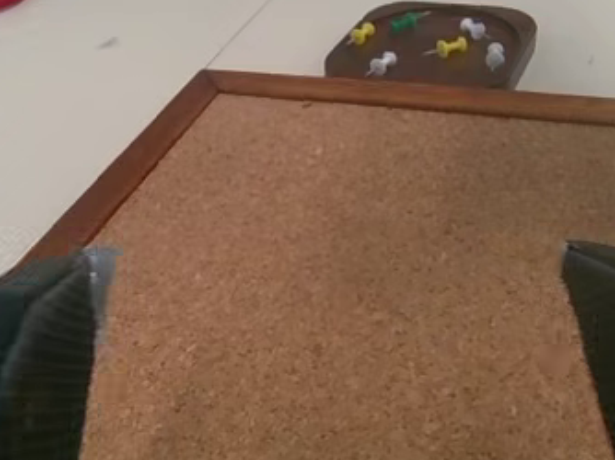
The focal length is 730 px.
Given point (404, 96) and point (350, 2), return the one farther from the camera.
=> I'd go with point (350, 2).
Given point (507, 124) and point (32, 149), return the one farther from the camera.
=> I'd go with point (32, 149).
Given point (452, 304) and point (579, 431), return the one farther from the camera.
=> I'd go with point (452, 304).
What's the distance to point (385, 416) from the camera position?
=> 7.3 inches from the camera.
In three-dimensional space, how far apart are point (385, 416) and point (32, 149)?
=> Around 8.9 inches, point to point.
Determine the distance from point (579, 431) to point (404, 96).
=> Estimated: 6.6 inches.
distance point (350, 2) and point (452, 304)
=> Straight line: 10.6 inches.
